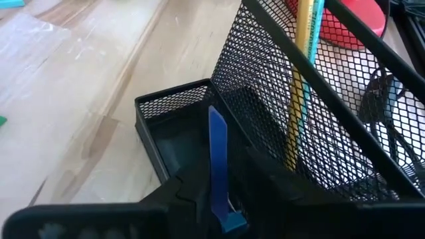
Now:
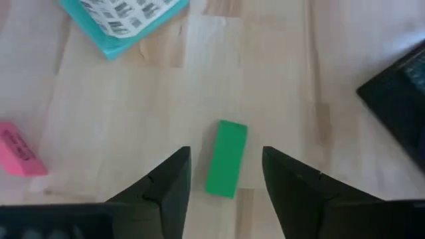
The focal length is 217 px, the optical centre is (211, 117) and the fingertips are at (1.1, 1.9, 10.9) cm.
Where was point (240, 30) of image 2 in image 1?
[64, 39]
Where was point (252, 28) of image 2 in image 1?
[77, 41]
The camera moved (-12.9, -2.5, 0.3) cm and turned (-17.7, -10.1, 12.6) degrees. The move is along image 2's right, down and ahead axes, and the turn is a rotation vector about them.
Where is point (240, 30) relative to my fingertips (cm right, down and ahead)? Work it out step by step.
In image 1: (64, 39)
Lens distortion: small
Corrected for the turn = (64, 39) rotated by (17.7, 10.1, -12.6) degrees = (78, 0)
Disparity in x = 78 - 240 = -162 px
Pixels from centre = 78 - 211 = -133 px
Depth = (focal length * move right - pixels from centre * move ahead) / disparity = (217 * (-12.9) - (-133) * 0.3) / (-162) = (-2799.3 - (-39.9)) / (-162) = -2759.4 / (-162) = 17.0 cm
Right of the camera = (x - centre x) * depth / focal length = (240 - 211) * 17.0 / 217 = 2.3 cm
Down from the camera = (y - centre y) * depth / focal length = (30 - 117) * 17.0 / 217 = -6.8 cm
From the fingertips = (right, down, depth) - fingertips = (2.3, -6.8, 17.0) - (1.1, 1.9, 10.9) = (1.2, -8.7, 6.1) cm
Would closing now pinch that exact spot? no
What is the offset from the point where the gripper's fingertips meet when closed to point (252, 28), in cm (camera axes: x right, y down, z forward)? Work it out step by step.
In image 1: (77, 41)
Lens distortion: small
Corrected for the turn = (77, 41) rotated by (17.7, 10.1, -12.6) degrees = (90, -2)
Disparity in x = 90 - 252 = -162 px
Pixels from centre = 90 - 211 = -121 px
Depth = (focal length * move right - pixels from centre * move ahead) / disparity = (217 * (-12.9) - (-121) * 0.3) / (-162) = (-2799.3 - (-36.3)) / (-162) = -2763 / (-162) = 17.1 cm
Right of the camera ≈ 3.3 cm
Down from the camera ≈ -7.1 cm
From the fingertips = (right, down, depth) - fingertips = (3.3, -7.1, 17.1) - (1.1, 1.9, 10.9) = (2.2, -9.0, 6.2) cm
Would closing now pinch that exact spot? no
